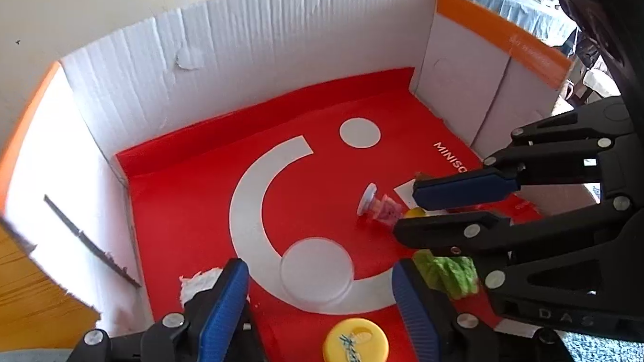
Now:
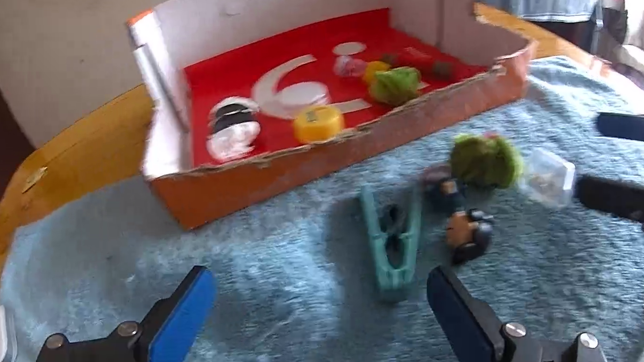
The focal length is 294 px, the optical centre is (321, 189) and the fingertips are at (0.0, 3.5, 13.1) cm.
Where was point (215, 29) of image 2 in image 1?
[164, 92]
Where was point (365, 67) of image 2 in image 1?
[401, 214]
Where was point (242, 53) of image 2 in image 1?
[206, 131]
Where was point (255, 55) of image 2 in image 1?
[226, 135]
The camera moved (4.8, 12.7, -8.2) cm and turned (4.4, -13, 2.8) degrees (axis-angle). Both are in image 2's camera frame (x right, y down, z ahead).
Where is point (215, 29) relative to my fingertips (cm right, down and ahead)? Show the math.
In image 1: (164, 92)
Lens distortion: too large to triangulate
Depth by eye ≈ 26.4 cm
Right of the camera ≈ -11.1 cm
Down from the camera ≈ -16.9 cm
From the fingertips = (right, down, depth) − fingertips = (-11.1, -16.9, 26.4) − (0.0, 3.5, 13.1) = (-11.1, -20.4, 13.3) cm
Between the fingers? no
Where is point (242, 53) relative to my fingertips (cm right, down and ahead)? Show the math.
In image 1: (206, 131)
Lens distortion: too large to triangulate
Depth by eye ≈ 28.9 cm
Right of the camera ≈ -8.6 cm
Down from the camera ≈ -14.9 cm
From the fingertips = (right, down, depth) − fingertips = (-8.6, -14.9, 28.9) − (0.0, 3.5, 13.1) = (-8.6, -18.4, 15.8) cm
Between the fingers? no
